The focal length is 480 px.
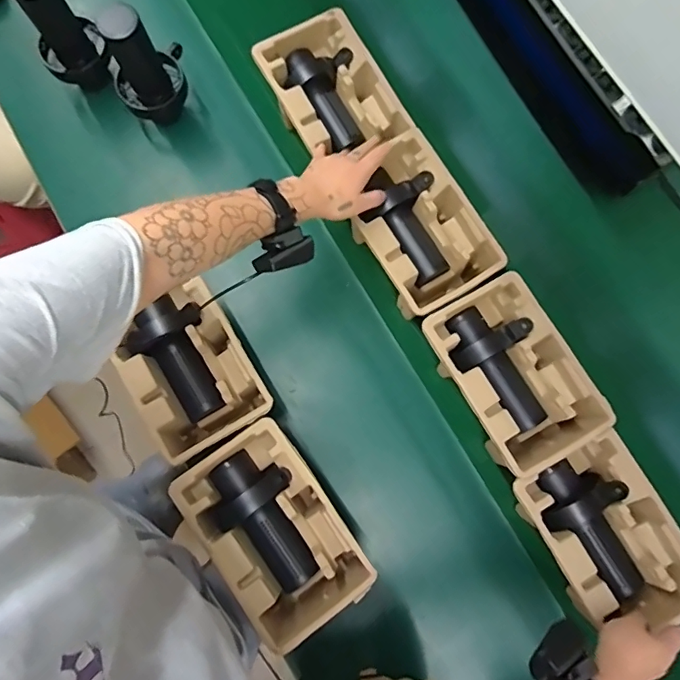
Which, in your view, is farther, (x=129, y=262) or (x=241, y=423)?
(x=241, y=423)

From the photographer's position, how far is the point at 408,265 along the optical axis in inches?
24.61

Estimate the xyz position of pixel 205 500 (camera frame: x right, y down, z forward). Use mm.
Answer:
(-156, 186, 557)

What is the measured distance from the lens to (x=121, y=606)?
0.29 metres

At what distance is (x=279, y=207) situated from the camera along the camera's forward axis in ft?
1.61

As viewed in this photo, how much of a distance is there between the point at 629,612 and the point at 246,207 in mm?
622

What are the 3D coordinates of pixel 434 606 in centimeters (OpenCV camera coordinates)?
(14.0, 39.3, 70.9)

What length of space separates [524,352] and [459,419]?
0.16m

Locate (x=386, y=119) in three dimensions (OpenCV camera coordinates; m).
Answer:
(0.067, -0.320, 0.698)

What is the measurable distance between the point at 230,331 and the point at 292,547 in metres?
0.27

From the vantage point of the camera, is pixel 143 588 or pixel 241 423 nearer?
pixel 143 588

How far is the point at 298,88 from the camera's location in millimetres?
671

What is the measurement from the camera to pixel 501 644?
0.63m

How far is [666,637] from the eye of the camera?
54.1cm

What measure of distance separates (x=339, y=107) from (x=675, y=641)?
79.9 centimetres

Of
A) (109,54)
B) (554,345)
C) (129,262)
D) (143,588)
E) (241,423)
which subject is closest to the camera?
(143,588)

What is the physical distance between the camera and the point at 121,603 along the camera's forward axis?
0.948ft

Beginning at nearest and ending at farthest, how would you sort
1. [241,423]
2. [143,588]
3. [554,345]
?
[143,588] → [241,423] → [554,345]

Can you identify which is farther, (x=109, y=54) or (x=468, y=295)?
(x=109, y=54)

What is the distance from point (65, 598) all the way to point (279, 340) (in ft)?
2.14

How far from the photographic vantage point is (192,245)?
1.361ft

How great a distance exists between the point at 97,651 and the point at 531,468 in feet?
1.60

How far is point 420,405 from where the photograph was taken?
0.82m
